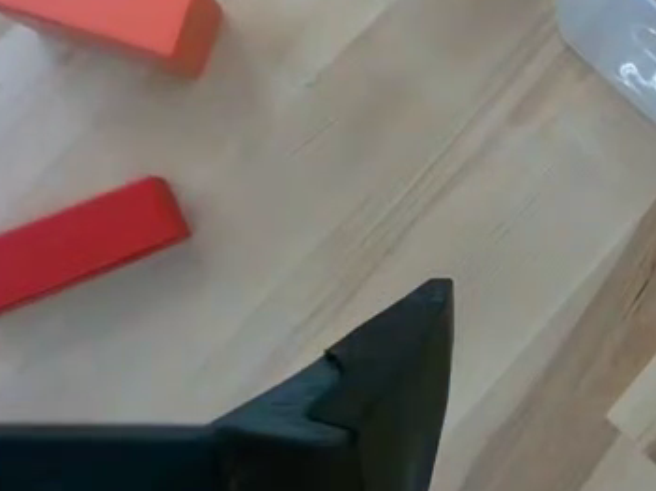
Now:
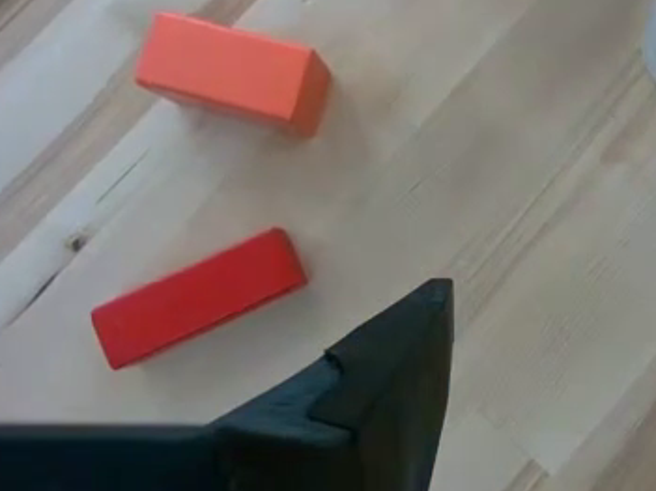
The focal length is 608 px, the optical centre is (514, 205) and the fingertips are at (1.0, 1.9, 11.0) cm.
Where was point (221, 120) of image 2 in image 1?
[90, 53]
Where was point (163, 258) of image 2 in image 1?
[19, 204]
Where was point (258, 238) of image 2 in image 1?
[133, 186]
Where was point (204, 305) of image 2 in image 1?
[68, 257]
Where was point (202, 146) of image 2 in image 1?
[68, 81]
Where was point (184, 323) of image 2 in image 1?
[43, 277]
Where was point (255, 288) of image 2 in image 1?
[128, 241]
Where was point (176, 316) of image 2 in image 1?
[34, 268]
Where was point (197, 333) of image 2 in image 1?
[60, 287]
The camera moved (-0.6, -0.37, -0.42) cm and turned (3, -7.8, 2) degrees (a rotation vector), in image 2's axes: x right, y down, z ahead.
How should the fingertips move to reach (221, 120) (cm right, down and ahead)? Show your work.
In image 1: (90, 53)
Lens distortion: small, but the shift is too small to rely on once the turn is undone
Depth by eye ~ 24.9 cm
Right of the camera = (x - centre x) * depth / focal length = (221 - 514) * 24.9 / 608 = -12.0 cm
Down from the camera = (y - centre y) * depth / focal length = (120 - 205) * 24.9 / 608 = -3.5 cm
From the fingertips = (right, down, depth) - fingertips = (-12.0, -3.5, 24.9) - (1.0, 1.9, 11.0) = (-13.0, -5.4, 13.9) cm
If I closed now, would that point be between the fingertips? no
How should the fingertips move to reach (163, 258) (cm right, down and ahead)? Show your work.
In image 1: (19, 204)
Lens distortion: small, but the shift is too small to rely on once the turn is undone
Depth by eye ~ 24.4 cm
Right of the camera ~ -14.3 cm
Down from the camera ~ 2.2 cm
From the fingertips = (right, down, depth) - fingertips = (-14.3, 2.2, 24.4) - (1.0, 1.9, 11.0) = (-15.3, 0.3, 13.4) cm
If I closed now, would that point be between the fingertips? no
